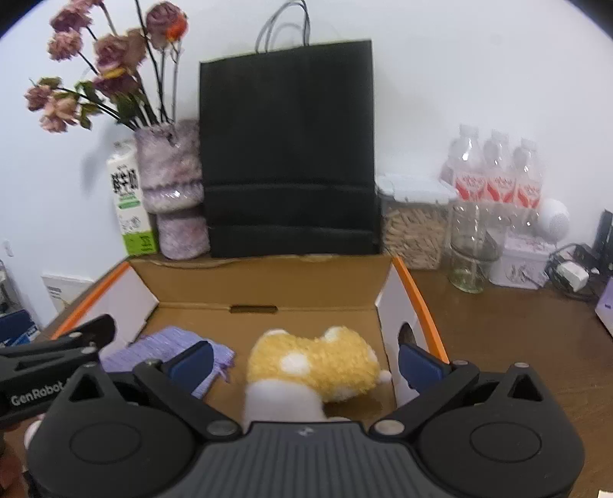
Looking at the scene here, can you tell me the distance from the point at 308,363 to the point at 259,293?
0.509 ft

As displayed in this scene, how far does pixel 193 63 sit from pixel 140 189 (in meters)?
0.260

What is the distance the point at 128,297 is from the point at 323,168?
298 mm

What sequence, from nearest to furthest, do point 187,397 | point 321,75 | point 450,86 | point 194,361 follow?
1. point 187,397
2. point 194,361
3. point 321,75
4. point 450,86

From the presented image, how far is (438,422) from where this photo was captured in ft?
0.179

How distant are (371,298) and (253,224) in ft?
0.683

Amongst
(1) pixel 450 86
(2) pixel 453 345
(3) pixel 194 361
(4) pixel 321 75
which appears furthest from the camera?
(1) pixel 450 86

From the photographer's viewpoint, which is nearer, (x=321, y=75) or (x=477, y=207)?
(x=321, y=75)

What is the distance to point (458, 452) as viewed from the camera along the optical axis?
0.044 meters

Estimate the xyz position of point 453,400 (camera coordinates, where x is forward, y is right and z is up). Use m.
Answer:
(0.067, 0.041, -0.035)

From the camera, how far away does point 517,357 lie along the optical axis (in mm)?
240

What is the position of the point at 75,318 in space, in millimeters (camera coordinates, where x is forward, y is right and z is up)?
(214, -233, -42)

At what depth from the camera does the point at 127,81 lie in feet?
0.857

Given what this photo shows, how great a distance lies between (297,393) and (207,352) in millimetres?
77

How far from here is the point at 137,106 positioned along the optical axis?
0.327 m

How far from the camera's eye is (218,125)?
35.2 centimetres

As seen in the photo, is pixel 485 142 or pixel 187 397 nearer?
pixel 187 397

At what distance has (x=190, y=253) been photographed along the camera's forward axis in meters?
0.474

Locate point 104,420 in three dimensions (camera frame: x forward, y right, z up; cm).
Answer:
(4.8, -4.8, -3.4)

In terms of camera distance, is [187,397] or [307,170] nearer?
[187,397]

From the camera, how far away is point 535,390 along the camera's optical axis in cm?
6.1

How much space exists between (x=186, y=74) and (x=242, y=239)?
34.6 cm

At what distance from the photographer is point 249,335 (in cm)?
30.3
